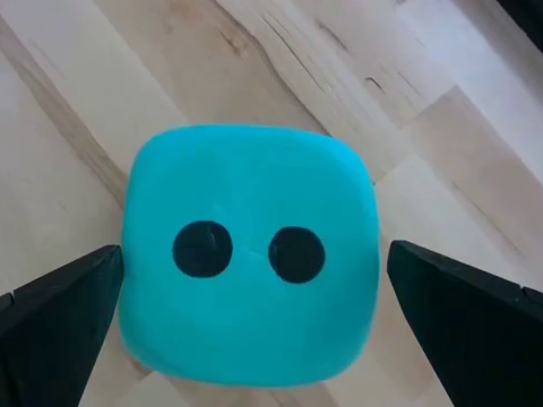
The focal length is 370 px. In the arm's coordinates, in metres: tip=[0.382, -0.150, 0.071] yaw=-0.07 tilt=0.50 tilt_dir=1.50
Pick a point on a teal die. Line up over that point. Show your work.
Teal die: at (250, 236)
Going straight down, the gripper lands at: (264, 263)
Offset right in the image ~ -0.004 m
Offset up in the image ~ 0.008 m
Image right, in the arm's axes = (cos(yaw), sin(yaw)) = (cos(-0.07), sin(-0.07)) = (0.998, -0.070)
Image up, in the arm's axes = (-sin(yaw), cos(yaw)) = (0.070, 0.998)
Move = offset right * image right + offset up * image up = -0.004 * (0.998, -0.070) + 0.008 * (0.070, 0.998) = (-0.003, 0.008) m
Target = tip + move = (0.382, -0.150) + (-0.003, 0.008) = (0.379, -0.142) m
Length of the move = sqrt((-0.003)**2 + 0.008**2) = 0.009 m
Lined up already (within 0.02 m)? 0.009 < 0.02, so yes
